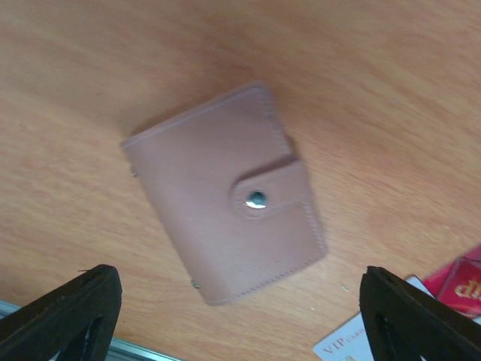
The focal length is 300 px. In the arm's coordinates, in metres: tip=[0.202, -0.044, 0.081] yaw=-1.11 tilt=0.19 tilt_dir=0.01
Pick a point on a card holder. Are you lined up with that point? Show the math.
Card holder: pixel (224, 180)
Spot straight below the gripper: (231, 213)
Gap right in the picture ≈ -0.004 m
Gap up in the picture ≈ 0.017 m
Picture right, in the arm's axes = (cos(yaw), sin(yaw)) = (cos(-1.11), sin(-1.11)) = (0.445, -0.896)
Picture up, in the arm's axes = (-sin(yaw), cos(yaw)) = (0.896, 0.445)
Move = gap right * picture right + gap up * picture up = -0.004 * (0.445, -0.896) + 0.017 * (0.896, 0.445) = (0.013, 0.011) m
New position = tip + move = (0.202, -0.044) + (0.013, 0.011) = (0.215, -0.033) m
Distance to move = sqrt(0.013^2 + 0.011^2) = 0.017 m
Lined up (within 0.02 m)? 0.017 < 0.02, so yes
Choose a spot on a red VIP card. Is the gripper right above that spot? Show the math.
Red VIP card: pixel (460, 292)
Spot straight below the gripper: (231, 213)
Gap right in the picture ≈ 0.150 m
Gap up in the picture ≈ -0.066 m
Picture right, in the arm's axes = (cos(yaw), sin(yaw)) = (cos(-1.11), sin(-1.11)) = (0.445, -0.896)
Picture up, in the arm's axes = (-sin(yaw), cos(yaw)) = (0.896, 0.445)
Move = gap right * picture right + gap up * picture up = 0.150 * (0.445, -0.896) + (-0.066) * (0.896, 0.445) = (0.008, -0.164) m
New position = tip + move = (0.202, -0.044) + (0.008, -0.164) = (0.210, -0.208) m
Distance to move = sqrt(0.008^2 + (-0.164)^2) = 0.164 m
Lined up (within 0.02 m)? 0.164 >= 0.02, so no
